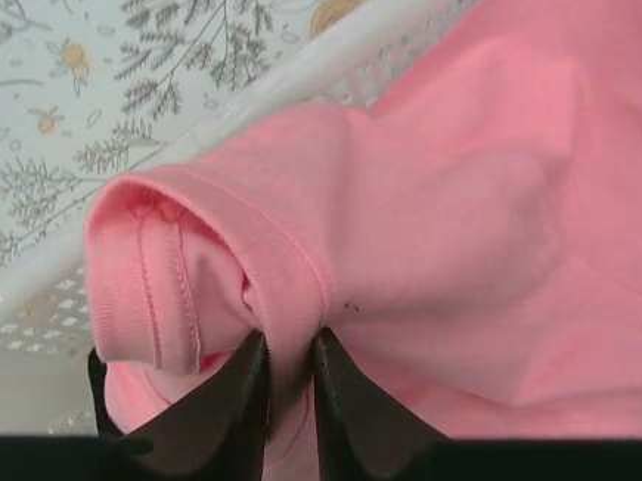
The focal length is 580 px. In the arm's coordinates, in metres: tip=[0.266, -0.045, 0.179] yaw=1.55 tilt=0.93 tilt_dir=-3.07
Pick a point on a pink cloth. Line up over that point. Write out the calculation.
Pink cloth: pixel (558, 297)
Where the gripper would land: (290, 337)
Error right in the picture ≈ 0.087 m
Error up in the picture ≈ 0.011 m
Picture right, in the arm's axes = (cos(yaw), sin(yaw)) = (cos(1.55), sin(1.55)) = (0.021, 1.000)
Picture up, in the arm's axes = (-sin(yaw), cos(yaw)) = (-1.000, 0.021)
Move = error right × picture right + error up × picture up = 0.087 × (0.021, 1.000) + 0.011 × (-1.000, 0.021) = (-0.009, 0.087) m
Goal = tip + move = (0.266, -0.045) + (-0.009, 0.087) = (0.257, 0.042) m
Length of the move = √((-0.009)² + 0.087²) = 0.087 m
Lined up already (within 0.02 m)? 0.087 ≥ 0.02, so no
